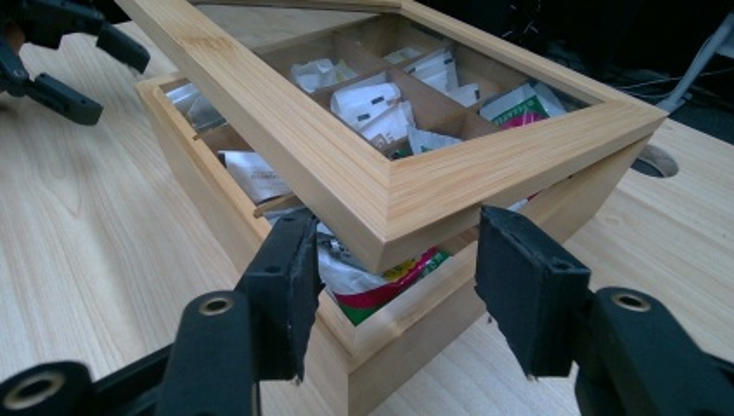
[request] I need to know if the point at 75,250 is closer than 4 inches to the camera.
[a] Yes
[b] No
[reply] [b]
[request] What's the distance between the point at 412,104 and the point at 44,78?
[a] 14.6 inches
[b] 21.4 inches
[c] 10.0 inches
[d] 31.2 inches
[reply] [c]
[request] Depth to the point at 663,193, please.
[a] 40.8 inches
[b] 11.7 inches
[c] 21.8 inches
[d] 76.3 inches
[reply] [b]
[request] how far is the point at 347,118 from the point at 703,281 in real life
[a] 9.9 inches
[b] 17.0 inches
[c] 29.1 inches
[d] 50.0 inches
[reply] [a]
